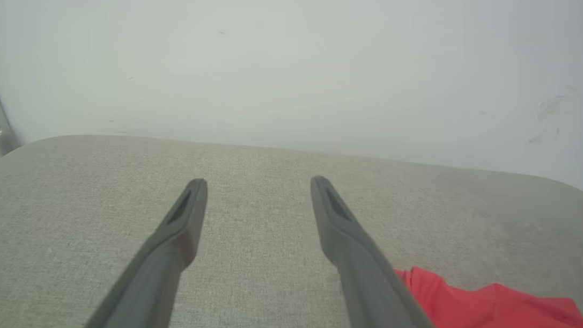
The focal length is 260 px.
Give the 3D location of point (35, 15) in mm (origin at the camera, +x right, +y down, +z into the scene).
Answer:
(-547, -320, 499)

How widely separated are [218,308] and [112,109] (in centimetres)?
62.1

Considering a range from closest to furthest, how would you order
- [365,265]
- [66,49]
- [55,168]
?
[365,265] < [55,168] < [66,49]

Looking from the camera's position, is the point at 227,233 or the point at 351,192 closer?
the point at 227,233

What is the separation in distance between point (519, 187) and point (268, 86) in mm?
533

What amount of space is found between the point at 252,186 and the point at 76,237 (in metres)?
0.202

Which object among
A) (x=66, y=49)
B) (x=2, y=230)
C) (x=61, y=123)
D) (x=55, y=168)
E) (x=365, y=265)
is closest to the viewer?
(x=365, y=265)

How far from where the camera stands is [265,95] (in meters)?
0.630

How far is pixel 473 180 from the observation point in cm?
48.2

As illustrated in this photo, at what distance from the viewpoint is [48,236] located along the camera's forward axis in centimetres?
23.5

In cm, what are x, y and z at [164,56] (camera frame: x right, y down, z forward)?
(-28.5, -24.3, 56.7)

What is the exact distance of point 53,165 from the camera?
1.099 ft

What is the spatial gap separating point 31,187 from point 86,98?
41.1 cm

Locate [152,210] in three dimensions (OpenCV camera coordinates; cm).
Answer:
(-15.8, 5.2, 28.7)

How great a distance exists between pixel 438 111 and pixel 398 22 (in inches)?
9.84

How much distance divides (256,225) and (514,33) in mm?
718

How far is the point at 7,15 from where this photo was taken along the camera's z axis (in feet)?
1.618

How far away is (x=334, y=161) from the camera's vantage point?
466 millimetres

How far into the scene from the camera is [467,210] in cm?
38.7

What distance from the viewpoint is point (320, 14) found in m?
0.550

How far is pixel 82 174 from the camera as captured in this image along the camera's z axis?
0.325m

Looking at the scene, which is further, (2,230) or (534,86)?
(534,86)

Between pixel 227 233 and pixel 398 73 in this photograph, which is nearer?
pixel 227 233
